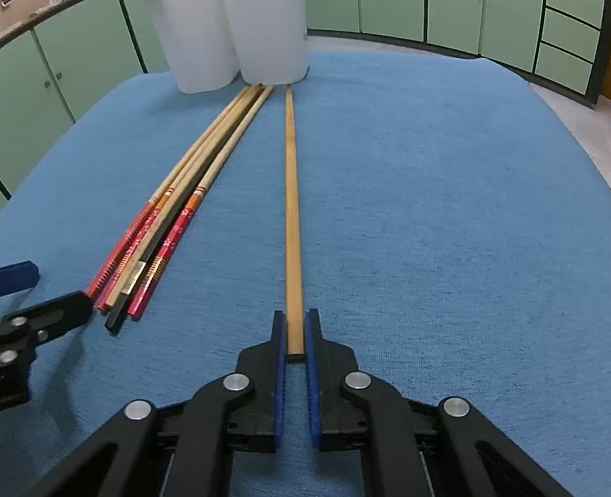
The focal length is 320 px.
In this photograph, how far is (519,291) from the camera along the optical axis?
0.123 meters

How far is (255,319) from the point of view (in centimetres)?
13.1

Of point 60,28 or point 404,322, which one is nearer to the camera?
point 404,322

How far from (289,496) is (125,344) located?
0.098 m

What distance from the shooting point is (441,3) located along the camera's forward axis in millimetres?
1387

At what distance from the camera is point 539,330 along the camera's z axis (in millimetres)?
110

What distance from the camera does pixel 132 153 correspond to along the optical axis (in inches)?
9.13

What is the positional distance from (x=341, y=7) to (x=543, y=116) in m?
2.215

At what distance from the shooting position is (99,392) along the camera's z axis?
11.2cm

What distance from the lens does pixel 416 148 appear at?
193mm

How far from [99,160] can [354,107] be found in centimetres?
22.6

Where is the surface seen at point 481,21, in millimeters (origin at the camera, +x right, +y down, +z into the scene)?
(1071, -1333, 1325)

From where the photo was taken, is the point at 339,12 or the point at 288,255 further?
the point at 339,12

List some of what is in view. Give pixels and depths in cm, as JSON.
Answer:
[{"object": "single plain wooden chopstick", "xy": [292, 206], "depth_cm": 16.5}]

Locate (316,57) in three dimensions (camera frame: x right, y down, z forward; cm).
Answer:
(1.4, -21.9, 32.0)

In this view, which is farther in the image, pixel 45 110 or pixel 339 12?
pixel 339 12

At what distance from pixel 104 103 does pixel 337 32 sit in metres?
2.204

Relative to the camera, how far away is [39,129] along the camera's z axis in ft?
3.033
